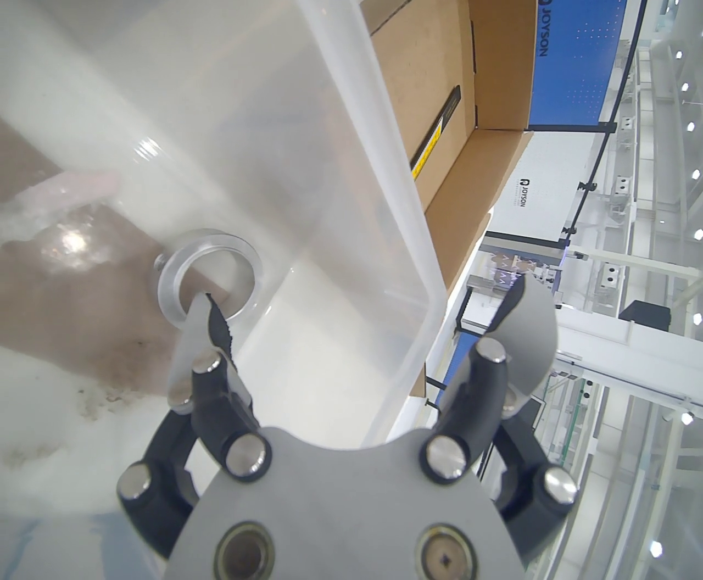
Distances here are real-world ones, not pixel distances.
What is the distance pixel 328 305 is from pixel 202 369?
0.479ft

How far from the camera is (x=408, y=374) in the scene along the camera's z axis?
12.5 cm

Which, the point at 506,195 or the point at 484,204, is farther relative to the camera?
the point at 506,195

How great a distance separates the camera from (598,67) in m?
1.479

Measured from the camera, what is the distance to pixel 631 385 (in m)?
3.072

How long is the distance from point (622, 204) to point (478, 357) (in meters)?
5.321

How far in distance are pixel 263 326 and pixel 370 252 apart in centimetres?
10.0

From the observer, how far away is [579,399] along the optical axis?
410.7cm

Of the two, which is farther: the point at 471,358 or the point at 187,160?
the point at 187,160

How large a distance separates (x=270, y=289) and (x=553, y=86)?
8.230ft

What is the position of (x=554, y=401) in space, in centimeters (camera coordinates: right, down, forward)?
(346.8, 209.8, 429.1)

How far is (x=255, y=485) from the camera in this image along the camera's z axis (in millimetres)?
53

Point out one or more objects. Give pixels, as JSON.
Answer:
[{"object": "clear bin", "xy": [340, 163]}, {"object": "metal ring", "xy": [208, 241]}]

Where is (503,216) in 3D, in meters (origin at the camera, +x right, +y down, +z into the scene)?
(1.698, -0.694, 2.883)

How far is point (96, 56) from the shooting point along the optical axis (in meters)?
0.073

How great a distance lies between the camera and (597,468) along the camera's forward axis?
3673 millimetres

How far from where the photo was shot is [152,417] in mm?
129

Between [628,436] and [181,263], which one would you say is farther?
[628,436]
